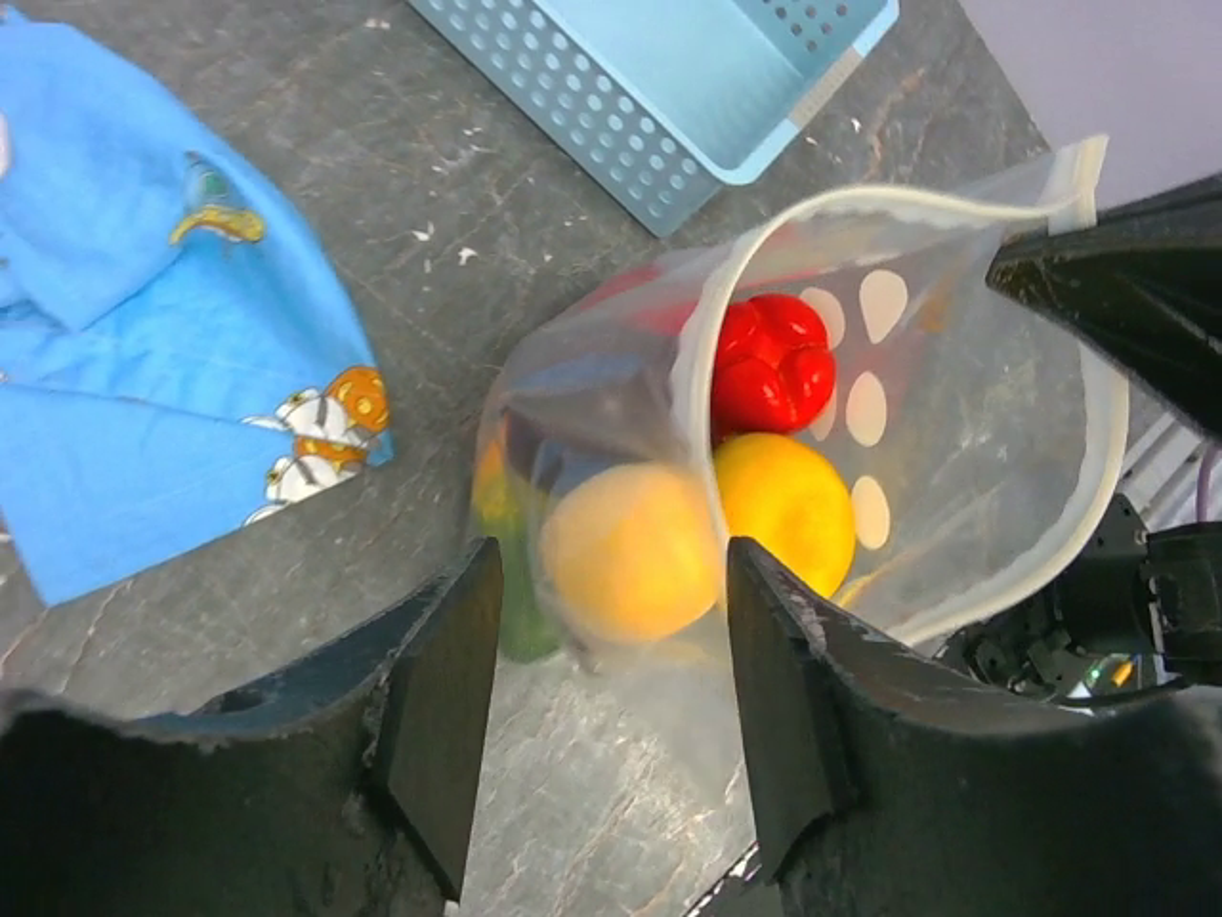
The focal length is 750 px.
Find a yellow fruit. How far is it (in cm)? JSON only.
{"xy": [631, 553], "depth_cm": 23.9}
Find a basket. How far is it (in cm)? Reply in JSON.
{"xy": [676, 100], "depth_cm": 47.6}
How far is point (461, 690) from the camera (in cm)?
10.6
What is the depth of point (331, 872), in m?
0.06
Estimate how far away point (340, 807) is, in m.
0.06
